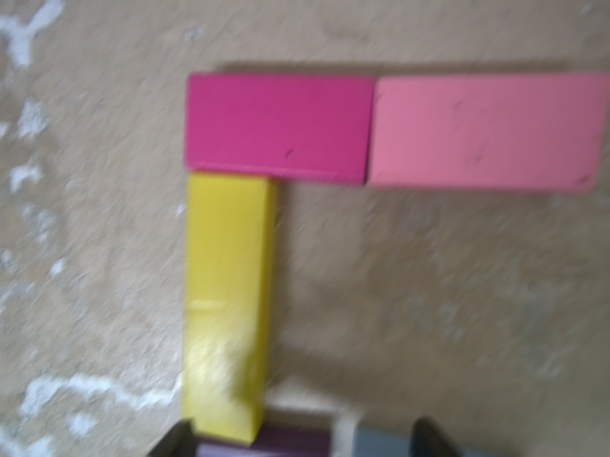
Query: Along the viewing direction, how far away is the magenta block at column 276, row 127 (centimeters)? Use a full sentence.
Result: Seen from the camera, the magenta block at column 276, row 127 lies at a depth of 9.8 centimeters.
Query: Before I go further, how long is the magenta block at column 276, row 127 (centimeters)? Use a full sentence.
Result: In real life, the magenta block at column 276, row 127 is about 6.0 centimeters long.
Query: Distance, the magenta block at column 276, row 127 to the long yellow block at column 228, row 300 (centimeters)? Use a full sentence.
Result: The estimated distance from the long yellow block at column 228, row 300 to the magenta block at column 276, row 127 is 5.5 centimeters.
